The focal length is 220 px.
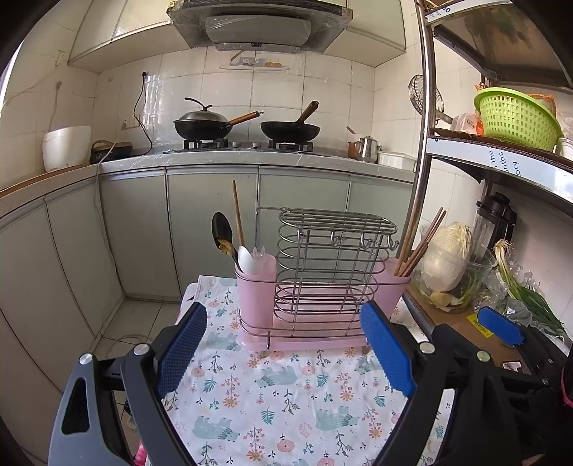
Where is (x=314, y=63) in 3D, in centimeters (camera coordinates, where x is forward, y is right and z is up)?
(109.4, 19.8, 120.2)

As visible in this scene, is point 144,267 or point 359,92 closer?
point 144,267

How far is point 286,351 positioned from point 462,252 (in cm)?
45.0

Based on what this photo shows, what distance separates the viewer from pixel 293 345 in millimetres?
339

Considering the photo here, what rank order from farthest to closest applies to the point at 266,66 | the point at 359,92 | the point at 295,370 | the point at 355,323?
the point at 359,92 → the point at 266,66 → the point at 355,323 → the point at 295,370

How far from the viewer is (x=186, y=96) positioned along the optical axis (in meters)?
1.088

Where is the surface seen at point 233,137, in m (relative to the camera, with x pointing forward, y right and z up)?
(1.269, -0.327, 0.678)

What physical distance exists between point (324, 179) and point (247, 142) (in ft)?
2.242

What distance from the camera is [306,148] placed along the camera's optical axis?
106.2 centimetres

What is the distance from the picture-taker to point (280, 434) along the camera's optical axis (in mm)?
217

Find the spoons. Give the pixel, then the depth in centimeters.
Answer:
(229, 240), 27.8 centimeters

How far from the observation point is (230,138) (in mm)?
1269

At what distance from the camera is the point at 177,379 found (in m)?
0.073

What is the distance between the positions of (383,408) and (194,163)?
94.0 centimetres

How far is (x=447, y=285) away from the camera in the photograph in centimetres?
39.6

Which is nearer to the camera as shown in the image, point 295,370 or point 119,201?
point 295,370

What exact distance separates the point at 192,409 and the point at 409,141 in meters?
1.343

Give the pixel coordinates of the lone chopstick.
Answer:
(237,212)

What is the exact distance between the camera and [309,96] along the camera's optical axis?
120.2cm
